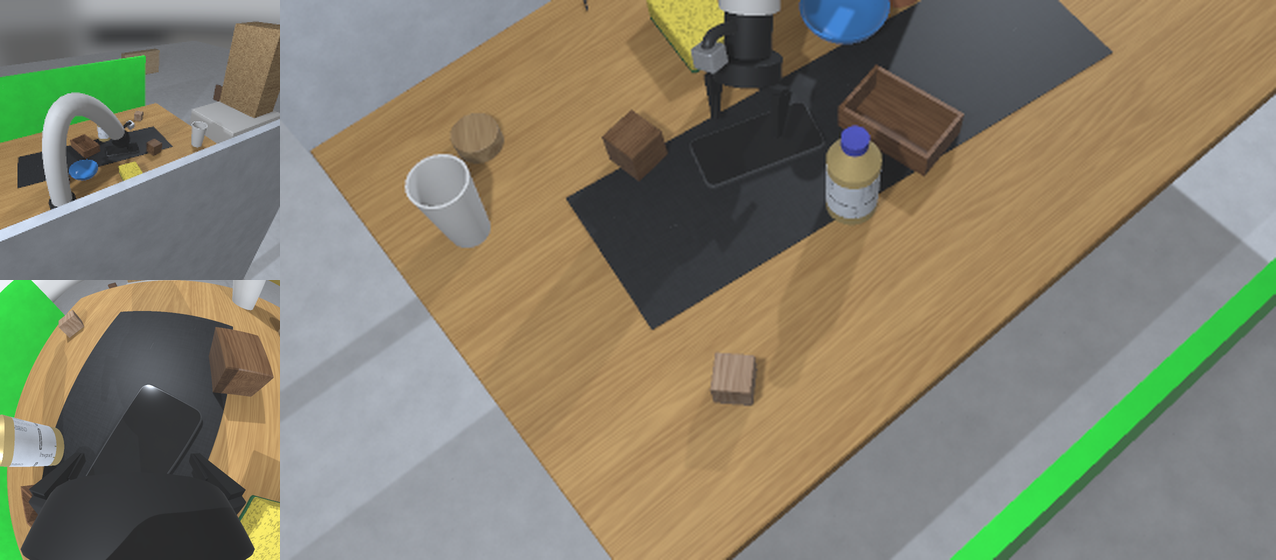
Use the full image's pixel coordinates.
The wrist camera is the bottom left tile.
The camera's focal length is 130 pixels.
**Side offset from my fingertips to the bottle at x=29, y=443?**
Left 122mm.

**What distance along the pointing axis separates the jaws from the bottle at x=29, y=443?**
Around 13mm.

